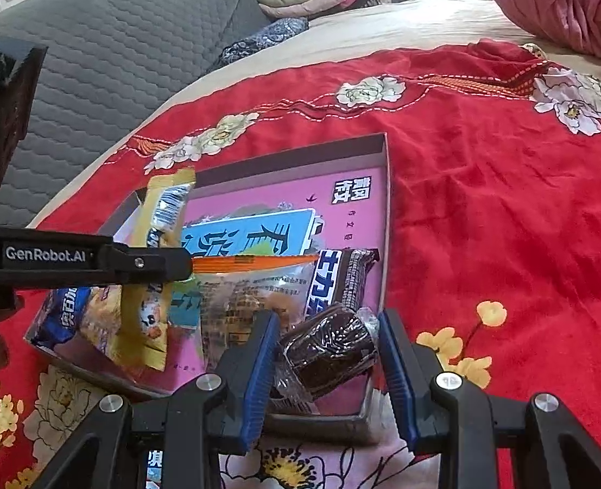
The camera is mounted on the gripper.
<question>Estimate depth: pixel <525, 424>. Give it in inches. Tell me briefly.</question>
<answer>Looks like 2.3 in.</answer>
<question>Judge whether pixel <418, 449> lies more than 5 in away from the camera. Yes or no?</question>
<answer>no</answer>
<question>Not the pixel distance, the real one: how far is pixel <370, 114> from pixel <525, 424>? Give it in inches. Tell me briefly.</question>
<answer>Best guess: 13.5 in.</answer>
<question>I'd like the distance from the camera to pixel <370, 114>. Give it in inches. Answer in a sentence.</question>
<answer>I'd say 13.6 in.</answer>
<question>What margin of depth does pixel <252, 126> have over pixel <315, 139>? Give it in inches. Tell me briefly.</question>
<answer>Approximately 3.4 in.</answer>
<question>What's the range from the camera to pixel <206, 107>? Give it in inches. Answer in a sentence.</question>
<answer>I'd estimate 23.9 in.</answer>
